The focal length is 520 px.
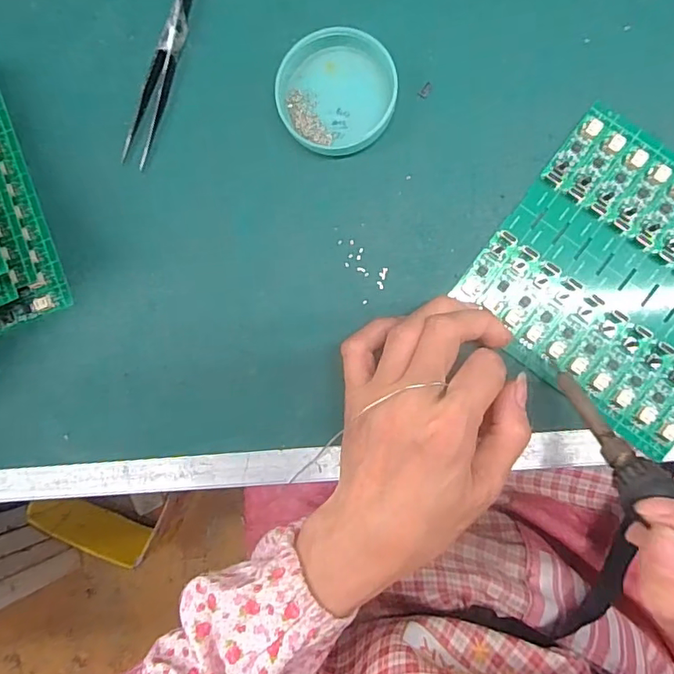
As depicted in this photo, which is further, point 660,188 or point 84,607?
point 84,607

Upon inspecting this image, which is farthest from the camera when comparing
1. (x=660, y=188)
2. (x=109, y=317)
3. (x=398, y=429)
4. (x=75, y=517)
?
(x=75, y=517)

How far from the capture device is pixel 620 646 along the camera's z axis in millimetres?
375

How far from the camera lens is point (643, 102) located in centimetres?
27.8

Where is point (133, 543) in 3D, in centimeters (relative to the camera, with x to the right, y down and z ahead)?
(-40.5, 41.0, 103.2)

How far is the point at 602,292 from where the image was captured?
27.7cm

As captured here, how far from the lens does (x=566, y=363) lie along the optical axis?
27.8cm

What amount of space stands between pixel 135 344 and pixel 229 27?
192 millimetres

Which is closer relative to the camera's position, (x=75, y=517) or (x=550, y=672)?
(x=550, y=672)

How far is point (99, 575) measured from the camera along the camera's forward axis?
1.116 metres

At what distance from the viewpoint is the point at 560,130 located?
0.280m

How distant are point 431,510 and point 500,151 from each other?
7.53 inches

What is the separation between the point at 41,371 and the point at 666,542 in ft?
1.083

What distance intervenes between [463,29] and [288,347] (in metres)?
0.201

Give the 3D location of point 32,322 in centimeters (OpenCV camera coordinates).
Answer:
(-18.4, -0.9, 31.3)

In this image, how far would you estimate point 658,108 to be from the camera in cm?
27.7

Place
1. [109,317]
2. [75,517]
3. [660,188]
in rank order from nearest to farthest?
[660,188], [109,317], [75,517]

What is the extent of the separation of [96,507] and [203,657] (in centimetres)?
82.2

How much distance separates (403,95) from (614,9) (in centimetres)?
12.0

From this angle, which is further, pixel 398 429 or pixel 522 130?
pixel 522 130

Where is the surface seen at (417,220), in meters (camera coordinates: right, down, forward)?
(0.045, -0.065, 0.289)

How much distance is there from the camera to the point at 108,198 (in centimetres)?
30.8

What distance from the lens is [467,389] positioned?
0.237 metres
